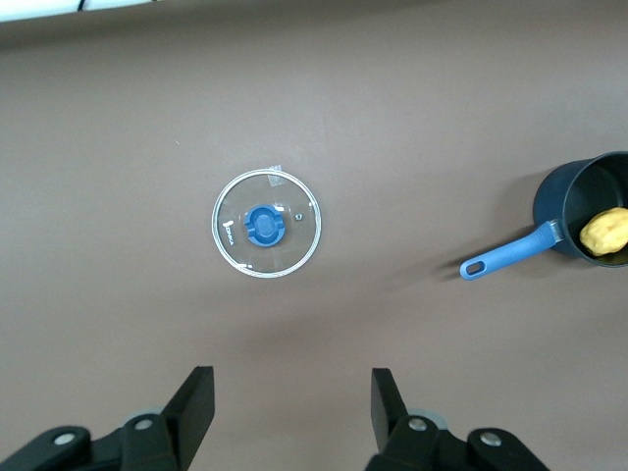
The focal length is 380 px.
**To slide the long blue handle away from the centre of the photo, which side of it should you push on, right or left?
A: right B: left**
B

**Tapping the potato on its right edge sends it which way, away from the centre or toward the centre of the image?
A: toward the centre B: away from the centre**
A

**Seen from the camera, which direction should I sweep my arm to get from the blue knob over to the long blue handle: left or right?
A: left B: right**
B

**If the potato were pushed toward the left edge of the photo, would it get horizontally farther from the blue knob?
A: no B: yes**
A

